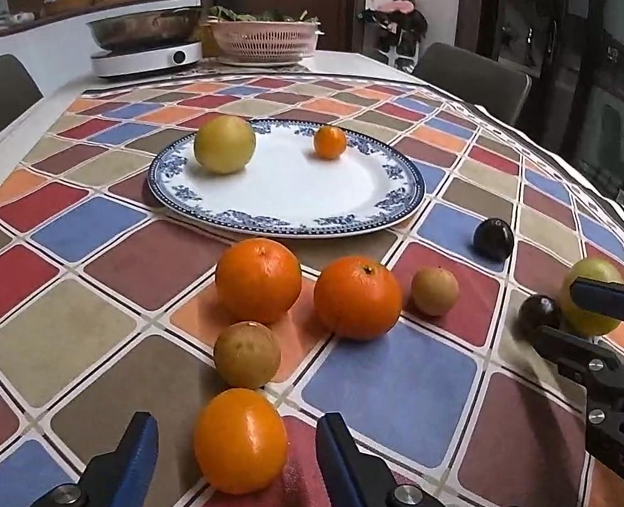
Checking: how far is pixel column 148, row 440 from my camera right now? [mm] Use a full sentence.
Along the camera's viewing axis, pixel column 148, row 440 is 92 millimetres out.
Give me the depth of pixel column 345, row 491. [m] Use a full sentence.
Measured from the camera, pixel column 345, row 491 is 0.080 metres away.
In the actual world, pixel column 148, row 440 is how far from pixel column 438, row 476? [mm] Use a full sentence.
The direct distance between pixel column 148, row 440 and pixel column 438, row 476 works out to 110 millimetres.
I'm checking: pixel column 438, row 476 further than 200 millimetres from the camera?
No.
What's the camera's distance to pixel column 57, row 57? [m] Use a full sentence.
The distance from the camera to pixel column 57, row 57 is 1.444 metres.
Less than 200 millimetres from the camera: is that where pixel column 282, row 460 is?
Yes.
